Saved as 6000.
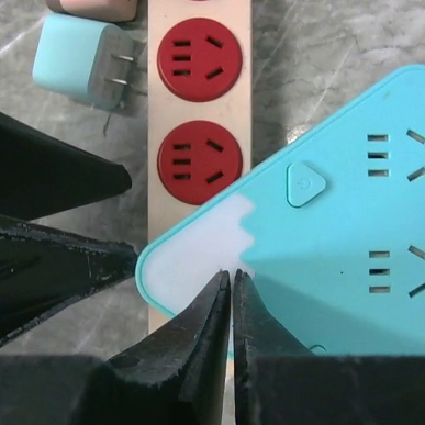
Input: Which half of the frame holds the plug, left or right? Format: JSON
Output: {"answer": "left"}
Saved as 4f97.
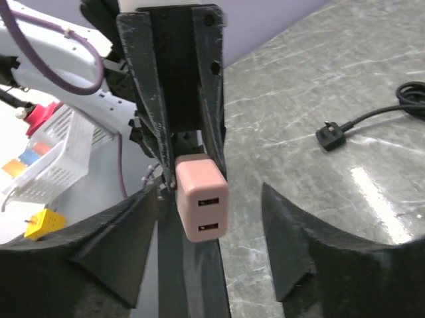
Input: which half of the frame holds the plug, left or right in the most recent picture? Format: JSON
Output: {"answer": "right"}
